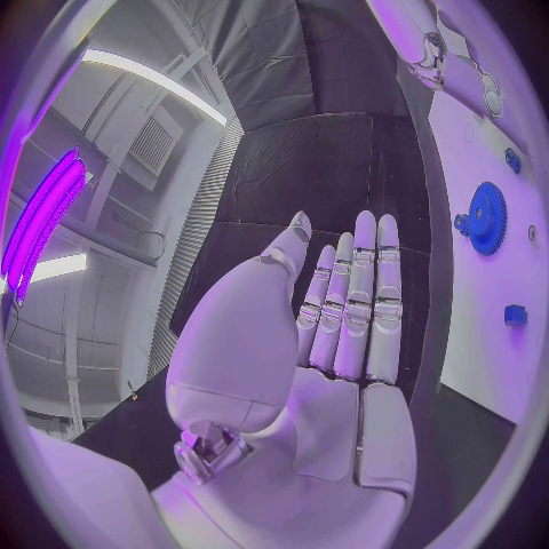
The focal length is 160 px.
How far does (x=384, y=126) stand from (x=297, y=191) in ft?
2.365

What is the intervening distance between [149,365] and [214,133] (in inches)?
91.63

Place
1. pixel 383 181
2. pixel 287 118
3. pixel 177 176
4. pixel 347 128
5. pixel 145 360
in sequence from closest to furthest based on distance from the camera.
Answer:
pixel 383 181 < pixel 347 128 < pixel 287 118 < pixel 145 360 < pixel 177 176

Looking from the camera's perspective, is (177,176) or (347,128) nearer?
(347,128)

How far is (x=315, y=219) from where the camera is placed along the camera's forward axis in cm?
76.3

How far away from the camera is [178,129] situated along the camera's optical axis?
4.679ft

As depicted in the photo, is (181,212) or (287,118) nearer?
(287,118)

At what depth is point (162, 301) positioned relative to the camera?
50.18 inches

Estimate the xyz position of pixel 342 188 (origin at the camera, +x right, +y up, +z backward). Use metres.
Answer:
(0.347, 0.374, -0.729)

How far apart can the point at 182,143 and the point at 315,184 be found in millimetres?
1858

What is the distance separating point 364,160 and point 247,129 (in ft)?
3.671

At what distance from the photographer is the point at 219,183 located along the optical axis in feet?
4.161

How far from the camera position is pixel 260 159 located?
1.059m

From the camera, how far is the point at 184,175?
58.69 inches

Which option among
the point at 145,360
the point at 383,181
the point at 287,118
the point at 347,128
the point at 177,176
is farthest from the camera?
the point at 177,176

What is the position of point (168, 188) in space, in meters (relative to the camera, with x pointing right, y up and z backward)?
(-1.277, 0.832, -1.452)

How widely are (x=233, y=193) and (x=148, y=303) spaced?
1333 millimetres

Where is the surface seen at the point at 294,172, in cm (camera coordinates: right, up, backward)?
(10.9, 52.4, -88.7)

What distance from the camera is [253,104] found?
99.7cm

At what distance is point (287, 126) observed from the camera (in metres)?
1.028

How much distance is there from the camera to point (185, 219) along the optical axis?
4.723 feet

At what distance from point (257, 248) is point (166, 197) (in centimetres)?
144.0
